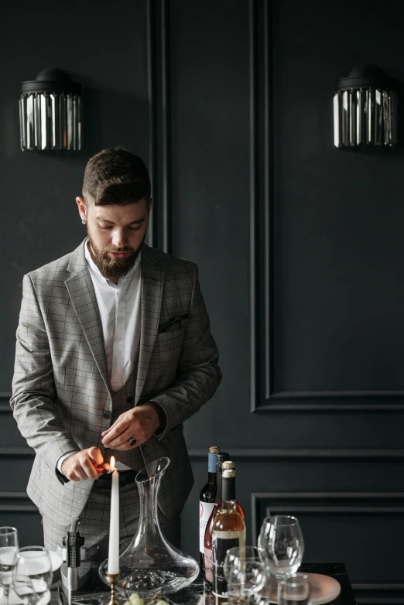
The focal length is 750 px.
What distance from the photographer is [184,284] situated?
89.0 inches

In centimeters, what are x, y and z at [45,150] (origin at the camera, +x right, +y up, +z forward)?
(-62, 60, 294)

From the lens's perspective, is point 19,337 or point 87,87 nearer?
point 19,337

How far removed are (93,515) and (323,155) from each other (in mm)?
1628

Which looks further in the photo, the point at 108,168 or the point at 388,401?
the point at 388,401

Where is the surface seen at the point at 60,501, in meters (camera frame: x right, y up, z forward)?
(-0.40, -0.56, 2.10)

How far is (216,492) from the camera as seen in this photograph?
1679mm

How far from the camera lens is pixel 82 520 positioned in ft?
6.87

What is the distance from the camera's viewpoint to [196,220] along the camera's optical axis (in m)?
2.95

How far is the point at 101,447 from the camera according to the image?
6.98ft

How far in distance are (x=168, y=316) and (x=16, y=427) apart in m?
1.06

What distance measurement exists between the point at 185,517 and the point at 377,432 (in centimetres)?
83

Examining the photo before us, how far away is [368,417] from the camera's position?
294 centimetres

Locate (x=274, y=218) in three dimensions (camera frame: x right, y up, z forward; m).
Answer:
(0.29, 0.33, 2.95)

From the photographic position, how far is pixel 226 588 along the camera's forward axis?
1.42m

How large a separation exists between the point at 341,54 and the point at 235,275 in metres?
0.94

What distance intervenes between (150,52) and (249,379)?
1.33 metres

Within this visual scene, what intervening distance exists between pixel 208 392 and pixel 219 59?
4.57 ft

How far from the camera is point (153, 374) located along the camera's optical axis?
217cm

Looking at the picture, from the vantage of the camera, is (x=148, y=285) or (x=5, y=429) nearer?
(x=148, y=285)

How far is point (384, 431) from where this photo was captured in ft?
9.66
